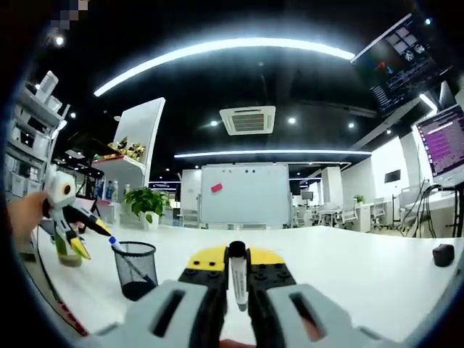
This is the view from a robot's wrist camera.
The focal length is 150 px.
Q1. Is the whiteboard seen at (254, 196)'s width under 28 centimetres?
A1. No

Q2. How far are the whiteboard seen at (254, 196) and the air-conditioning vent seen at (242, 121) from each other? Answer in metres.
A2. 1.708 metres

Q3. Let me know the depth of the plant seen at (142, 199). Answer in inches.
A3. 34.1 inches

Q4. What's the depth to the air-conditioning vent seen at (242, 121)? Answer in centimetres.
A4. 269.4 centimetres

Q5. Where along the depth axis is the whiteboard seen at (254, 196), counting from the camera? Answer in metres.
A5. 1.460 metres

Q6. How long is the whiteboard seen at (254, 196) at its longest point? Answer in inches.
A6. 35.2 inches

